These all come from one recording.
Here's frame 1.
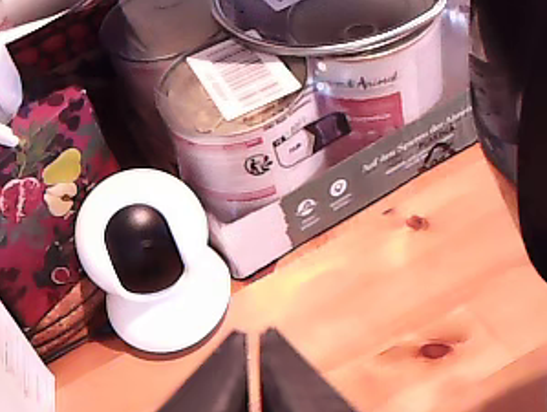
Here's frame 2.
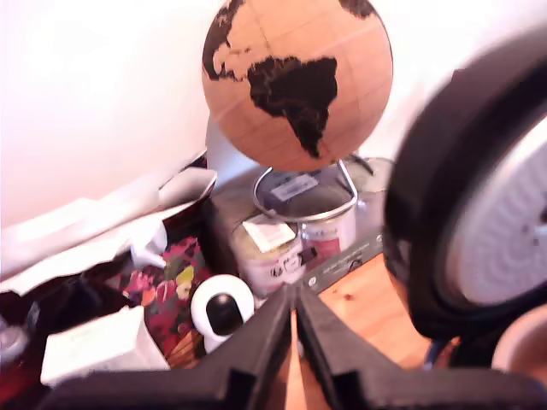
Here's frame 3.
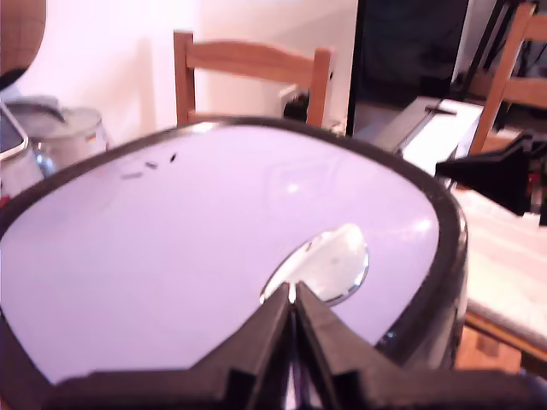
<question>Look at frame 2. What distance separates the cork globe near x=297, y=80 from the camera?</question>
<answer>40.6 centimetres</answer>
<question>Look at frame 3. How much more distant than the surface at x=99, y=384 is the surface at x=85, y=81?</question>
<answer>62.1 centimetres</answer>
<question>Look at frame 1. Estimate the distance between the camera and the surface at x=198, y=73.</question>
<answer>52.5 centimetres</answer>
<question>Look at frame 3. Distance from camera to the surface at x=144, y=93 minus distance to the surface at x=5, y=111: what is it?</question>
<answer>32.8 centimetres</answer>
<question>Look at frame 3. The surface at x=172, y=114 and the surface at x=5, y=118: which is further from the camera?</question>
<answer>the surface at x=172, y=114</answer>
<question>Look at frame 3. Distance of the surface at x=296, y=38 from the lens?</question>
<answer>112.3 centimetres</answer>
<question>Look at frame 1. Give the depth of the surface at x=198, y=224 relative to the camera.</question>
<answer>51.2 centimetres</answer>
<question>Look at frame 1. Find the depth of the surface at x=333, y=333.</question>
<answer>52.6 centimetres</answer>
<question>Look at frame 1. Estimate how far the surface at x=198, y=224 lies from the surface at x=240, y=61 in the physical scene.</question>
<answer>10.8 centimetres</answer>
